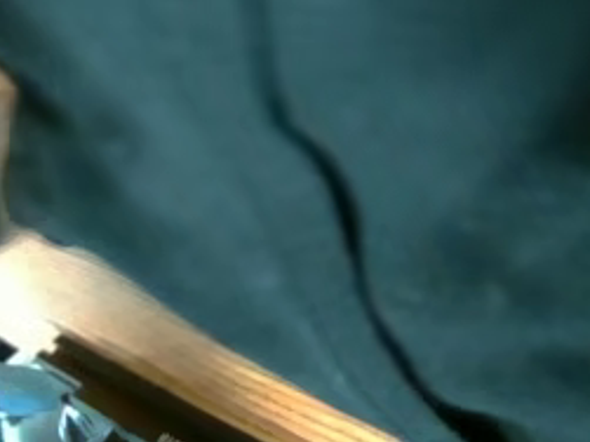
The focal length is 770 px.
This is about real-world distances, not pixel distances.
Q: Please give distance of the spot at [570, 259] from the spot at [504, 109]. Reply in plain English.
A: Between the spot at [570, 259] and the spot at [504, 109], the distance is 3.4 centimeters.
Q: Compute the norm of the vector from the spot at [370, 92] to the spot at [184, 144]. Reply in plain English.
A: The segment joining the spot at [370, 92] and the spot at [184, 144] has a length of 7.2 centimeters.
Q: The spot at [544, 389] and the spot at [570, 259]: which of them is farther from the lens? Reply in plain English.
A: Depth comparison of the spot at [544, 389] and the spot at [570, 259]: the farther is the spot at [544, 389].
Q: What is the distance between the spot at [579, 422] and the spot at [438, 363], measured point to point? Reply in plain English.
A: Straight-line distance, the spot at [579, 422] to the spot at [438, 363]: 3.6 centimeters.
